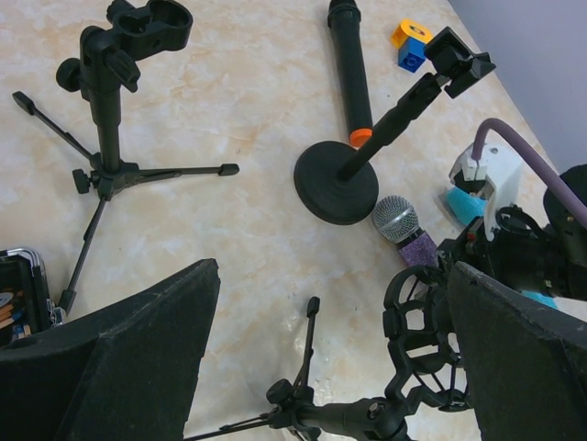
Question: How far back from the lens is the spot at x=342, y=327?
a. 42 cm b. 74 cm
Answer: a.

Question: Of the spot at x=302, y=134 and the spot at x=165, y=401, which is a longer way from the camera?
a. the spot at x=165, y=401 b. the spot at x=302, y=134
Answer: b.

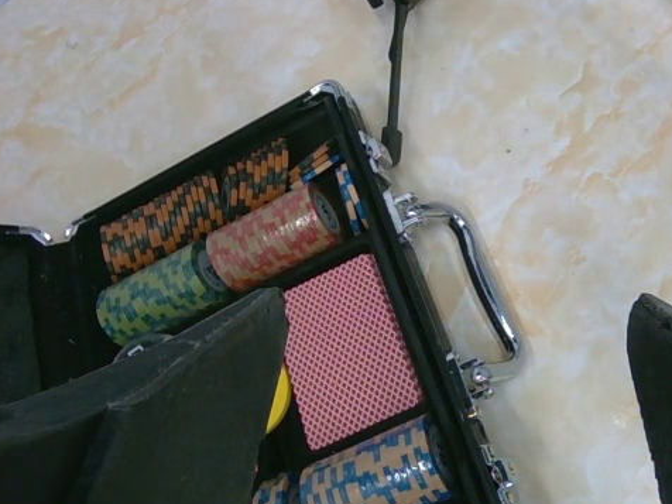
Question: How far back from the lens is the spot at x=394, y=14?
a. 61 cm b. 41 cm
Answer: b.

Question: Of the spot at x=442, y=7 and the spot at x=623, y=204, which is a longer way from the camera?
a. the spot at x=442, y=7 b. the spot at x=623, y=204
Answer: a.

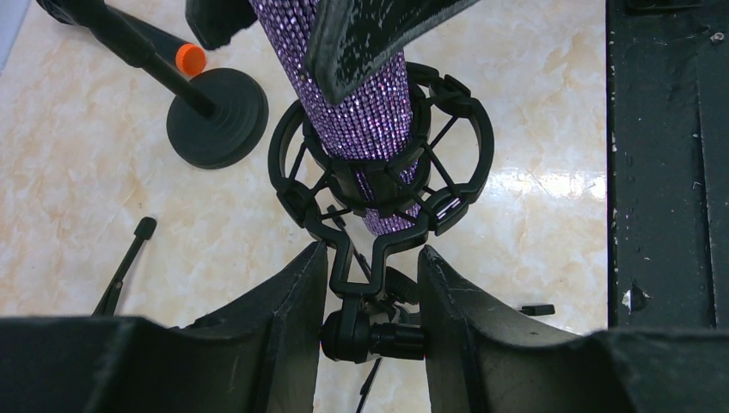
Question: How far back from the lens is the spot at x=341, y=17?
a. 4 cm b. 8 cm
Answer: b.

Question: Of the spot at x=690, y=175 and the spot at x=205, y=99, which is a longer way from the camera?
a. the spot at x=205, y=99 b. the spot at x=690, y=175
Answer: a.

